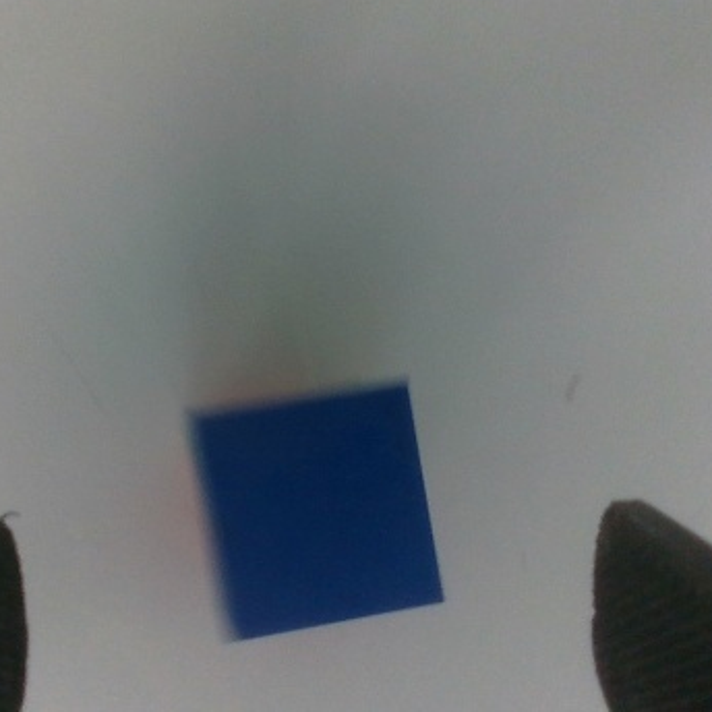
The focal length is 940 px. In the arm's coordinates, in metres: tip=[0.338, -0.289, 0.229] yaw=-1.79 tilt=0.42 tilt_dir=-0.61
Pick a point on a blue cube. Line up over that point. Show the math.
Blue cube: at (317, 503)
Where the gripper would land: (200, 445)
Gap right in the picture ≈ 0.020 m
Gap up in the picture ≈ -0.005 m
Picture right, in the arm's axes = (cos(yaw), sin(yaw)) = (cos(-1.79), sin(-1.79)) = (-0.217, -0.976)
Picture up, in the arm's axes = (-sin(yaw), cos(yaw)) = (0.976, -0.217)
Move = gap right * picture right + gap up * picture up = 0.020 * (-0.217, -0.976) + (-0.005) * (0.976, -0.217) = (-0.009, -0.018) m
New position = tip + move = (0.338, -0.289) + (-0.009, -0.018) = (0.329, -0.307) m
Distance to move = sqrt((-0.009)^2 + (-0.018)^2) = 0.02012 m
Lined up before moving (within 0.02 m)? 0.02012 >= 0.02, so no
